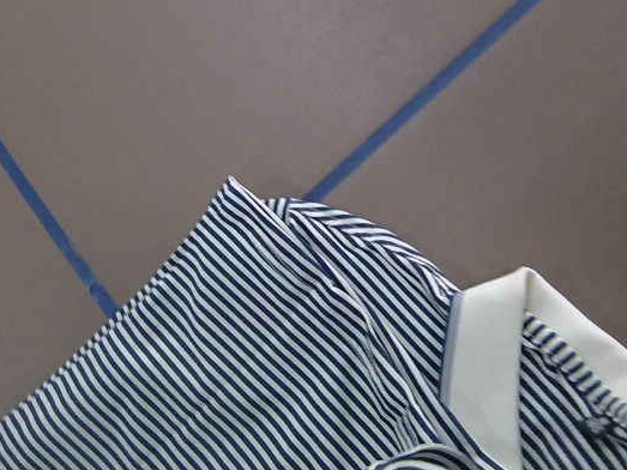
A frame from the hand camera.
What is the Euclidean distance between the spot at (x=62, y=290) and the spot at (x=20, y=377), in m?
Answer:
about 0.061 m
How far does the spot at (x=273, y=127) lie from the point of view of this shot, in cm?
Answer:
about 36.0 cm
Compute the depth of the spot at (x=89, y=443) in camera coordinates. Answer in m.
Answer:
about 0.327 m
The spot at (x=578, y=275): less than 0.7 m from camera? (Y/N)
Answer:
Y
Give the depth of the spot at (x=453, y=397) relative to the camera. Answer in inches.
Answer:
about 10.8 in
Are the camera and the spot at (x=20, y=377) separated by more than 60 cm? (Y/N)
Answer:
N
